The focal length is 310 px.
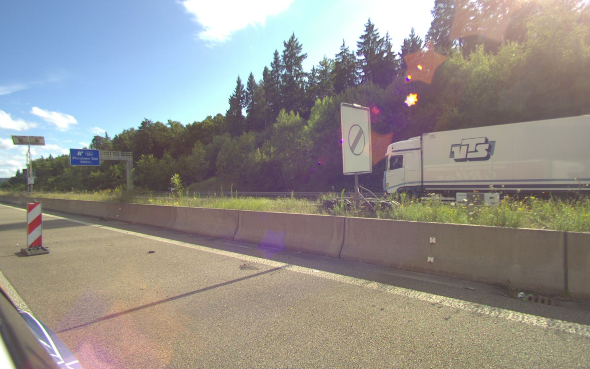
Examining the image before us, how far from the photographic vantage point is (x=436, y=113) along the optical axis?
2560 centimetres

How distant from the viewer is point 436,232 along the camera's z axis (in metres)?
5.28

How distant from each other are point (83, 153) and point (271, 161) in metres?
41.2

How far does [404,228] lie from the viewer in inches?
222

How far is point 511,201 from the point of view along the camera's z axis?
576cm

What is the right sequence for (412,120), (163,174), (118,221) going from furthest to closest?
(163,174)
(412,120)
(118,221)

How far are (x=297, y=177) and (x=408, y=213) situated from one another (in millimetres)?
32661

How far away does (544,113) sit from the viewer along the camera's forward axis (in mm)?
21264

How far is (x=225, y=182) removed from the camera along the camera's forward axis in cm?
4719

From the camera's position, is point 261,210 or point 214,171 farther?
point 214,171

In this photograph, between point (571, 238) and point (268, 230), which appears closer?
point (571, 238)

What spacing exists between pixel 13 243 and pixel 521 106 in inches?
1044

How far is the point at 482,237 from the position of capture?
4.78 meters

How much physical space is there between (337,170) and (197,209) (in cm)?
2438

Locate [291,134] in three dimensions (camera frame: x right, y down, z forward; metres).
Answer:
(0.08, -5.62, 36.01)

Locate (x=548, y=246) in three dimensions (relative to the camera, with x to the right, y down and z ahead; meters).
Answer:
(3.59, 0.85, 4.27)

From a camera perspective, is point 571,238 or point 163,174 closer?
point 571,238

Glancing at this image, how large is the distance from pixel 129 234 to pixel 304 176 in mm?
28993

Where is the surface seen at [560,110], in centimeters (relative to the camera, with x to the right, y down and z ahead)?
(1771, -464, 2011)

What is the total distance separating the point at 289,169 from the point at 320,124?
6.17m

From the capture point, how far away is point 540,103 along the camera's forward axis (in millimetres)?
20665

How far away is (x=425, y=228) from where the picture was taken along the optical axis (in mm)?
5393

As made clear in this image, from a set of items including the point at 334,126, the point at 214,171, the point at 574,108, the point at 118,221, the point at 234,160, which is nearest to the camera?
the point at 118,221
